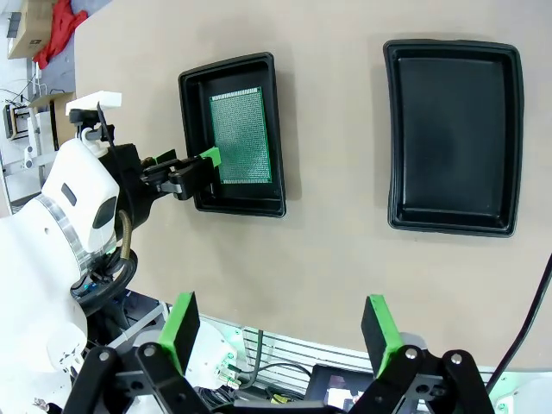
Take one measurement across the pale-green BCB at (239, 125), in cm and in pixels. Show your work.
Physical span ≈ 12.2 cm
Endpoints: (235, 91), (246, 183)
Span in pixels = √((246 − 235)² + (183 − 91)²) = 93 px
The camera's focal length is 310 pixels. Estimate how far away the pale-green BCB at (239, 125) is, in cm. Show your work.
Distance = focal length × physical span ÷ span in pixels = 310 × 12.2 ÷ 93 = 40.7 cm
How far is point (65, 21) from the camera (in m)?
1.580
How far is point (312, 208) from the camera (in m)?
0.374
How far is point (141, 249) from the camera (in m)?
0.554
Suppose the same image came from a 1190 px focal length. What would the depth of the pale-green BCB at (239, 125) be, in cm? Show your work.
Distance = focal length × physical span ÷ span in pixels = 1190 × 12.2 ÷ 93 = 156.1 cm
